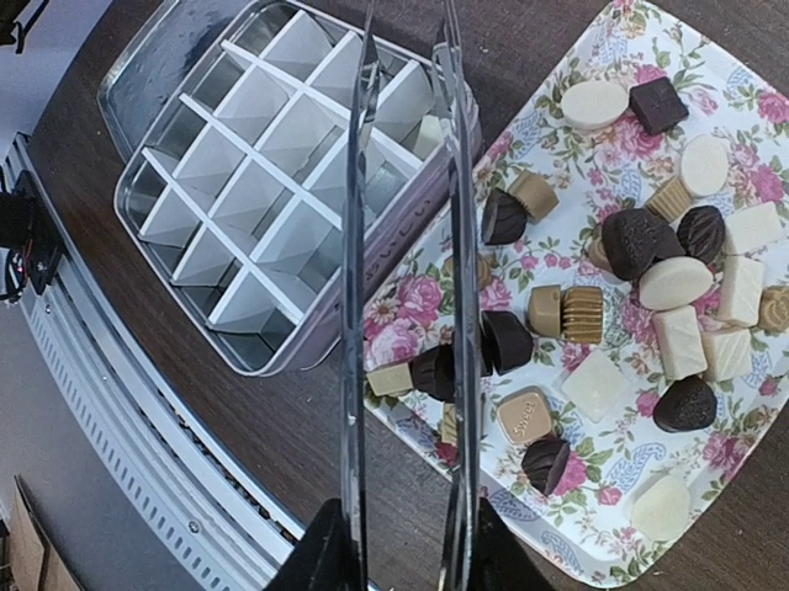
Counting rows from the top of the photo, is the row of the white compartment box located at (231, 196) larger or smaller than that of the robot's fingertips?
The row number is smaller for the white compartment box located at (231, 196).

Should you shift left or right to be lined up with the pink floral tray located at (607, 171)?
Right for the pink floral tray located at (607, 171).

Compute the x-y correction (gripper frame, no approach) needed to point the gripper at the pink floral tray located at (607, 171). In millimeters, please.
You'd move 110 millimetres right and 66 millimetres up.

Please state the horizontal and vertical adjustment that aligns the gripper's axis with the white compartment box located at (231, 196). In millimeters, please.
Go 96 millimetres left and 49 millimetres up.

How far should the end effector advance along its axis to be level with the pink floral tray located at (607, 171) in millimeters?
149 millimetres ahead.

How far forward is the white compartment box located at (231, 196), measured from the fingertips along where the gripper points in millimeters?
156 millimetres along the approach axis.

